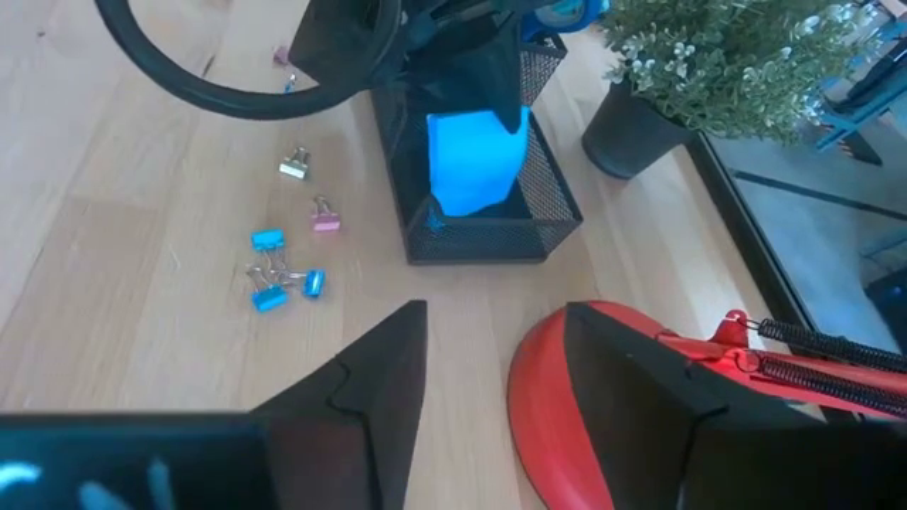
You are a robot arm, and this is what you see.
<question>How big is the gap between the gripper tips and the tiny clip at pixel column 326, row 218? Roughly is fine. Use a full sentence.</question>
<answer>From the end effector fingertips to the tiny clip at pixel column 326, row 218 it is 20 cm.</answer>
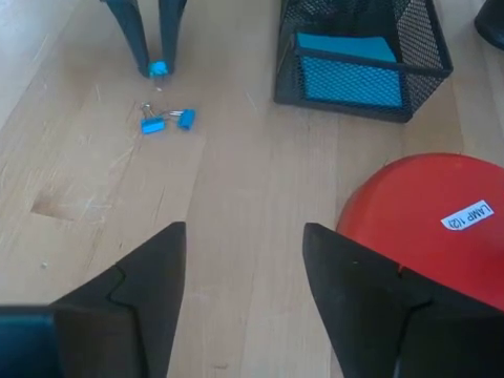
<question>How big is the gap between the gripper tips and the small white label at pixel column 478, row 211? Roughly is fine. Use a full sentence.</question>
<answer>From the end effector fingertips to the small white label at pixel column 478, row 211 it is 17 cm.</answer>
